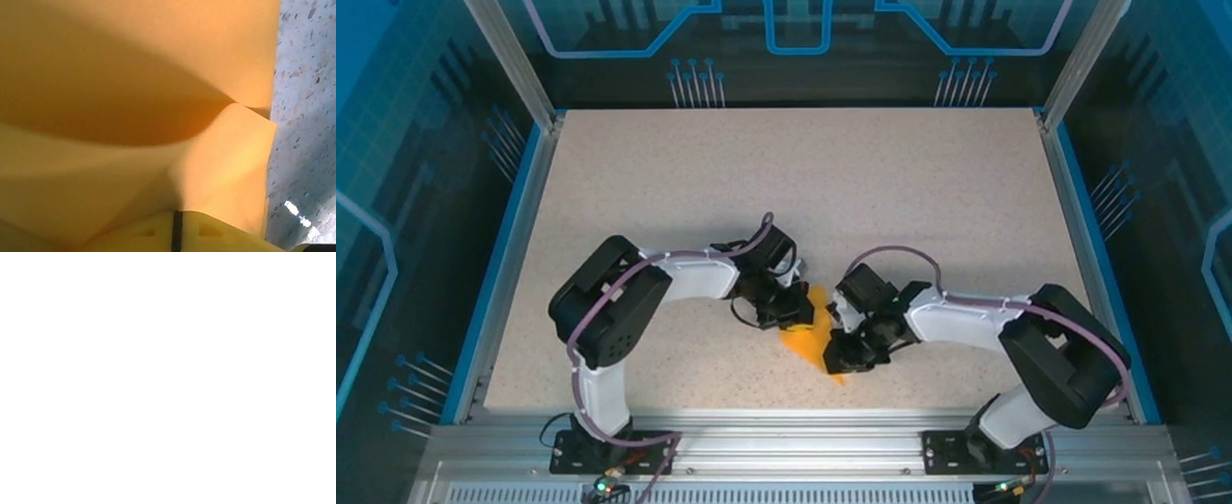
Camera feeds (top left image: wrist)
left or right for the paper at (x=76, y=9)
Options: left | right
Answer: left
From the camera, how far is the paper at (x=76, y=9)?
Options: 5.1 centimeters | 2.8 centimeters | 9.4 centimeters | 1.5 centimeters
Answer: 5.1 centimeters
